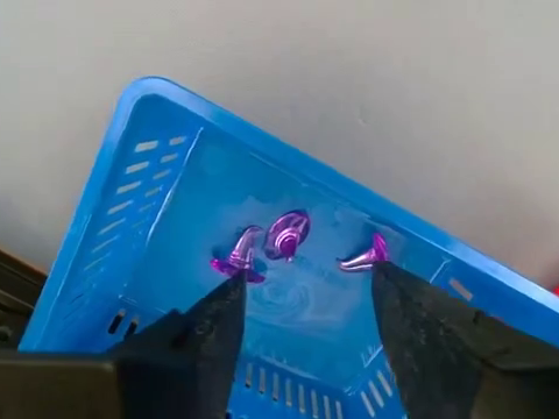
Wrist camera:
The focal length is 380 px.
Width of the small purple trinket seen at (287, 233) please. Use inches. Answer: Around 0.5 in.
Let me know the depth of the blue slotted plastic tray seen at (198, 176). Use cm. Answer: Around 15.3 cm.
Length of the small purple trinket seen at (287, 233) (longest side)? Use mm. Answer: Around 25 mm.
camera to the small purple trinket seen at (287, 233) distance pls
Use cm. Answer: Around 15.8 cm.
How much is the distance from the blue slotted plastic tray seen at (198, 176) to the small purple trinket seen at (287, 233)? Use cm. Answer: Around 4.3 cm.
